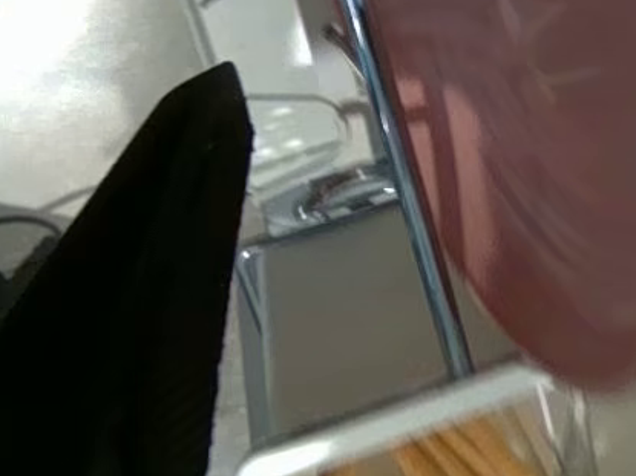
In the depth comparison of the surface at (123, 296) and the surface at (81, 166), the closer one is the surface at (123, 296).
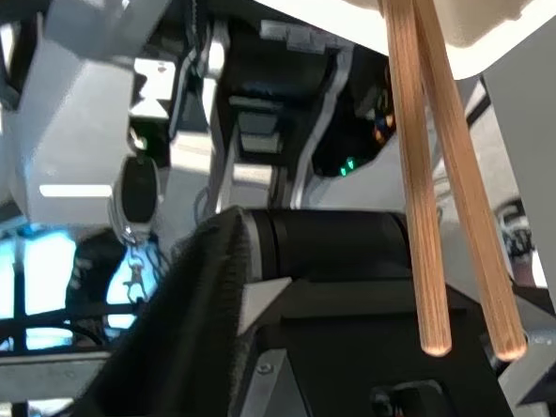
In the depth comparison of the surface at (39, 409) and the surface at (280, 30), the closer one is the surface at (39, 409).
